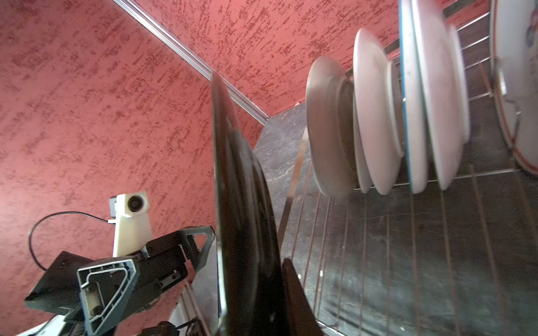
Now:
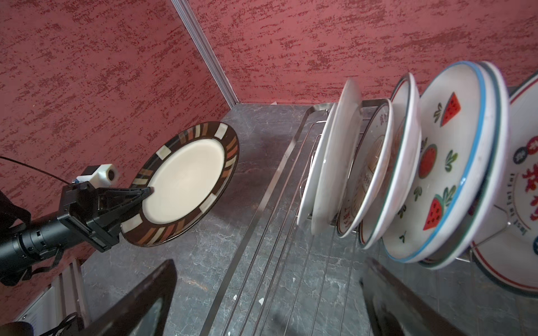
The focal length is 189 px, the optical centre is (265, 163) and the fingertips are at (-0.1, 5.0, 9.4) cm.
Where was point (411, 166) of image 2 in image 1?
[384, 104]
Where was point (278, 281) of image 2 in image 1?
[331, 253]
